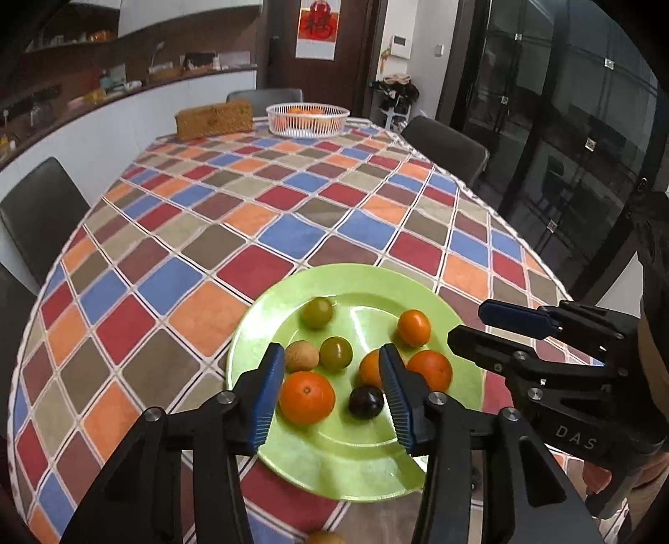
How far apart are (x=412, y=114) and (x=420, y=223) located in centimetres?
193.8

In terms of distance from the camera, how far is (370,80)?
5.457 feet

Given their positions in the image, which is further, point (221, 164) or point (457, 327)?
point (221, 164)

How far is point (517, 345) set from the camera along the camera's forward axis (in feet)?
0.34

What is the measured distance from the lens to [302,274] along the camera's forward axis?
0.838 ft

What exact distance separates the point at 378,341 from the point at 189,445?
190 mm

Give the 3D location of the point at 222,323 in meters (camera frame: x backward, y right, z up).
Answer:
(-0.230, -0.106, -0.037)

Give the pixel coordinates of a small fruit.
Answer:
(324, 538)

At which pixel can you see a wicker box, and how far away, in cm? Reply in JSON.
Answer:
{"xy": [214, 120], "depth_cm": 62.5}

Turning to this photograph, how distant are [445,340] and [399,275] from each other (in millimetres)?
85

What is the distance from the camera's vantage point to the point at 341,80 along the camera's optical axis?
174.6cm

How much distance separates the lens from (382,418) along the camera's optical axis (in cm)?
18.1

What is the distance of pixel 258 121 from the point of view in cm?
80.1

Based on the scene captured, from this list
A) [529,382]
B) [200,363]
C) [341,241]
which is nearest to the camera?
[529,382]

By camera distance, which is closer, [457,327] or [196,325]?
[457,327]

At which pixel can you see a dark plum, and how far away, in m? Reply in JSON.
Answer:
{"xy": [366, 403], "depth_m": 0.170}

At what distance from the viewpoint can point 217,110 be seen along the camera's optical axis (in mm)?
606

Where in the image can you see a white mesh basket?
(308, 120)

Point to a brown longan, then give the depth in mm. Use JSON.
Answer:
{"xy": [301, 356], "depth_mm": 188}

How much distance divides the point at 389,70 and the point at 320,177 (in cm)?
203.3

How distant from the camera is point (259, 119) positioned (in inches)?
33.02

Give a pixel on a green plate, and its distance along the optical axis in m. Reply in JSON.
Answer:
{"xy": [364, 469], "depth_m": 0.145}

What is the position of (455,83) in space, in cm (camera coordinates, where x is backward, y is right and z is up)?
(-122.1, 86.5, 140.2)
